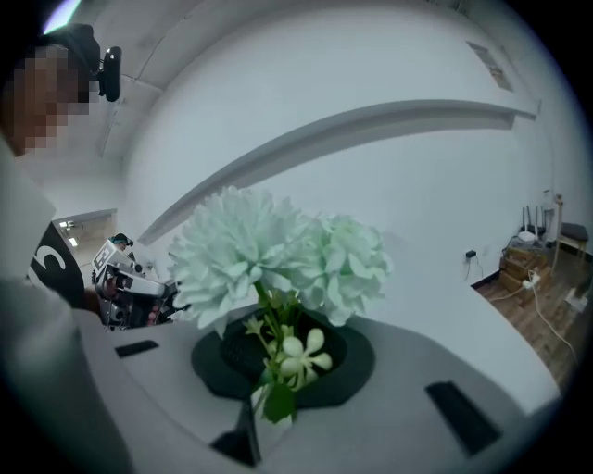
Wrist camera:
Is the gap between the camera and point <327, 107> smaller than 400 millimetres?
No
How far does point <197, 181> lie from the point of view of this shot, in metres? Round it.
0.93 metres
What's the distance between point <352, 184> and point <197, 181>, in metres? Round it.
1.11 metres
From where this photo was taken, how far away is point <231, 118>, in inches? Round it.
29 inches
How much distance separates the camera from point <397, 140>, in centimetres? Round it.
64 centimetres
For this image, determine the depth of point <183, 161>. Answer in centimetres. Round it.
93 centimetres
